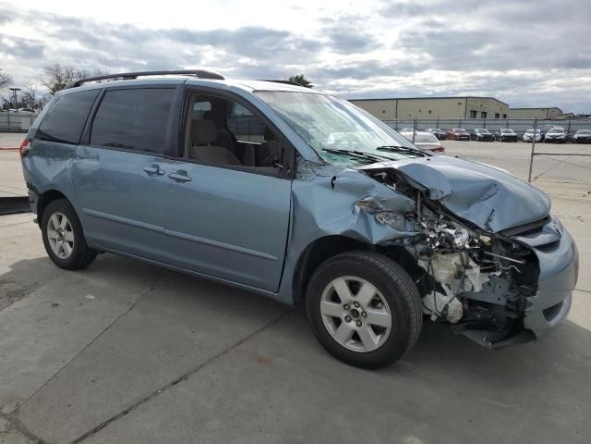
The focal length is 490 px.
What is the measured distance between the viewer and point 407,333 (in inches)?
117

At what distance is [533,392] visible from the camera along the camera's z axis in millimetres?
3043

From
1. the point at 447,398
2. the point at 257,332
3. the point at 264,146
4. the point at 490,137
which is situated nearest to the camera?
the point at 447,398

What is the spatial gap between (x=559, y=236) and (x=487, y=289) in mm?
778

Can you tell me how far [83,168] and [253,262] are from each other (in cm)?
204

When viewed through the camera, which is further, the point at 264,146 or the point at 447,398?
the point at 264,146

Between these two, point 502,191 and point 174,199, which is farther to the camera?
point 174,199

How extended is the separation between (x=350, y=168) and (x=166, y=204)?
5.07 feet

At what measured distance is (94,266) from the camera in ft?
16.8

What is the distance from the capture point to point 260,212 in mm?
3422

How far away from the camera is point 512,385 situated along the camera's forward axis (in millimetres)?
3121

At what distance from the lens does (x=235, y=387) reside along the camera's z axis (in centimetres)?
298

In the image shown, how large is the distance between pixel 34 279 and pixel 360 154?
3333mm

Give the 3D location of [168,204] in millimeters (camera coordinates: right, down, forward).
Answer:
(-1002, -135, 3891)

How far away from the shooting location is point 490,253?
9.59 feet

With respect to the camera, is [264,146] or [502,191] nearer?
[502,191]

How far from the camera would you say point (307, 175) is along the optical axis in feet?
10.8

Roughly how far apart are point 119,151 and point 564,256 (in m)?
3.53

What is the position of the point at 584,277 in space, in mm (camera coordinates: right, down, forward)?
(2914, 553, 4961)

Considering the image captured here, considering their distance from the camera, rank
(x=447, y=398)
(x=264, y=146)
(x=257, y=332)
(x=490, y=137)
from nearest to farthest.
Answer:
(x=447, y=398) < (x=257, y=332) < (x=264, y=146) < (x=490, y=137)

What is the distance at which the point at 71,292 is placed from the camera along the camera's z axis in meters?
4.40

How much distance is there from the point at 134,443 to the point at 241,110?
2619 millimetres

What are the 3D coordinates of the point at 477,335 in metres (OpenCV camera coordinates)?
(1.12, 0.69, 3.02)
